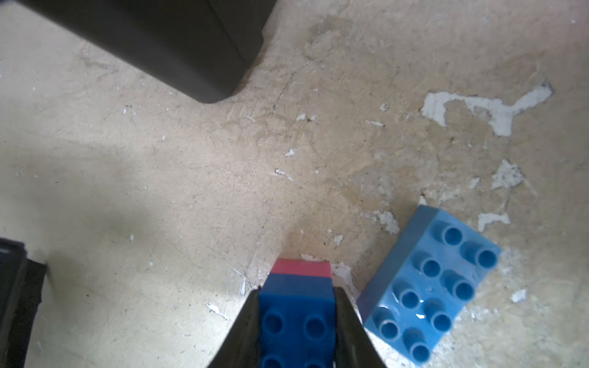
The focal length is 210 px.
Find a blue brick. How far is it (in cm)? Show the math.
Location: (438, 262)
Edge pixels: (385, 341), (465, 224)
Apparent size = sqrt((465 - 385)^2 + (341 - 224)^2) = 142 px
Actual size: about 6.3 cm
Depth = focal length * actual size / apparent size = 210 * 6.3 / 142 = 9.3 cm
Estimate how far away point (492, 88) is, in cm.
10.8
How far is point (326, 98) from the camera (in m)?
0.117
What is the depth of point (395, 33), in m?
0.112
